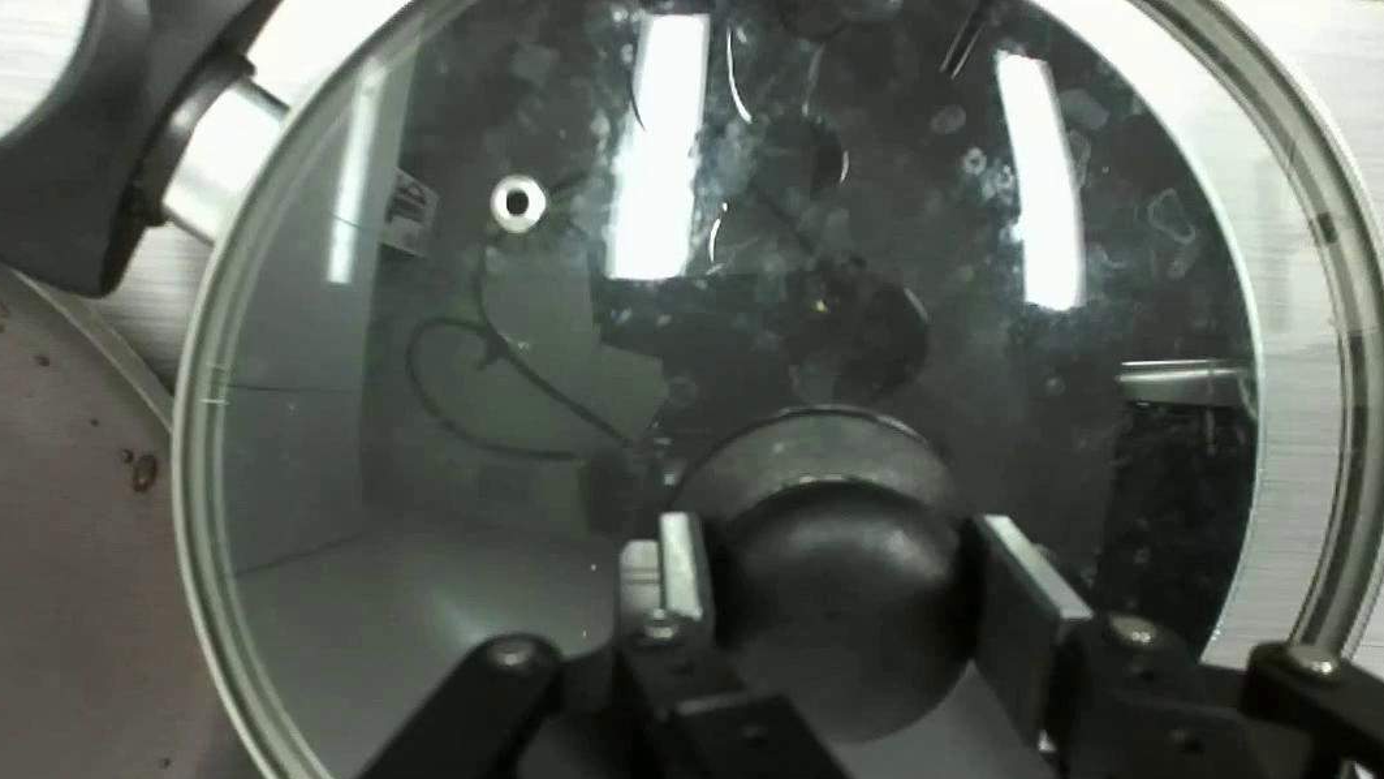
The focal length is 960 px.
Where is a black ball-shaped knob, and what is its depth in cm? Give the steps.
Pixel: (844, 651)
Edges: (836, 479), (849, 741)
Apparent size = sqrt((849 - 836)^2 + (741 - 479)^2) = 262 px
Actual size ≈ 4.4 cm
Depth = focal length * actual size / apparent size = 960 * 4.4 / 262 = 16.1 cm
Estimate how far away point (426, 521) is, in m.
0.21
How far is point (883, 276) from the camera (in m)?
0.20
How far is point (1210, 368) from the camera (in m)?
0.20
